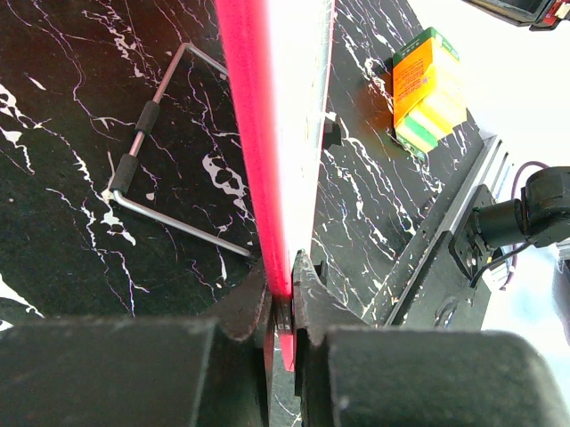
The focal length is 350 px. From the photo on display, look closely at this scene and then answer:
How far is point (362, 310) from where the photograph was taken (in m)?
0.333

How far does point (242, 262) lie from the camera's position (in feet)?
0.872

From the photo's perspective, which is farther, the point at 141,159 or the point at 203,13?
the point at 203,13

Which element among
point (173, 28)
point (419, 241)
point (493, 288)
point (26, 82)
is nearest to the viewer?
point (26, 82)

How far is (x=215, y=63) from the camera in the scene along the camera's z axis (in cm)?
30.2

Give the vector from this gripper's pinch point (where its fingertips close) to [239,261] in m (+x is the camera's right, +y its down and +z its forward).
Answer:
(-0.034, 0.014, 0.115)

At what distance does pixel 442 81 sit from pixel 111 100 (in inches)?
15.23

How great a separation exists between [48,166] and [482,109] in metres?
0.757

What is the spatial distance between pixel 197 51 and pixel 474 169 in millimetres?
517

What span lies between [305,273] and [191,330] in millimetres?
81

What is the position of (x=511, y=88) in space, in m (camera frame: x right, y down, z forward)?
(0.429, -0.244, 0.653)

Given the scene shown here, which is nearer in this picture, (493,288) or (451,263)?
(451,263)

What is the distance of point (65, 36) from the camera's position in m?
0.231

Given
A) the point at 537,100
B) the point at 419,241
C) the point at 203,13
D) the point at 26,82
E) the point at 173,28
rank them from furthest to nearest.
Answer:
the point at 537,100
the point at 419,241
the point at 203,13
the point at 173,28
the point at 26,82

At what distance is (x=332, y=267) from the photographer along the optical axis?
32.3 centimetres

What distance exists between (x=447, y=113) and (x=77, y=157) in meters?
0.422

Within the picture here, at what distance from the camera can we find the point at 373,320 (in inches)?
13.43

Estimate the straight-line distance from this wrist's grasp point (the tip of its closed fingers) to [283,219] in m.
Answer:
0.075

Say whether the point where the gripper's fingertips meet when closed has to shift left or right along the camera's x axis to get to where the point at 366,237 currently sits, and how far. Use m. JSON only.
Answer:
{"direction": "right", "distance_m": 0.087}

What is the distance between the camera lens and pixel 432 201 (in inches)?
18.73

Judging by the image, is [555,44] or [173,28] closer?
[173,28]

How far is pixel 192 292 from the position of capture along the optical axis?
23.6 cm

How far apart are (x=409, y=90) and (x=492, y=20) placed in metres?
0.308

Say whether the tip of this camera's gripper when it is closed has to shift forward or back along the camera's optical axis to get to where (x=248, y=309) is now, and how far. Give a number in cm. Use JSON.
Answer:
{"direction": "back", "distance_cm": 6.1}

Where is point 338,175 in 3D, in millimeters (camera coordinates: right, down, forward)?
(55, -43, 367)

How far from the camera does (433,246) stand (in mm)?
454

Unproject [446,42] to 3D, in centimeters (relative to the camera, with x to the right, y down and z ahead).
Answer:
(22.7, -24.8, 48.8)
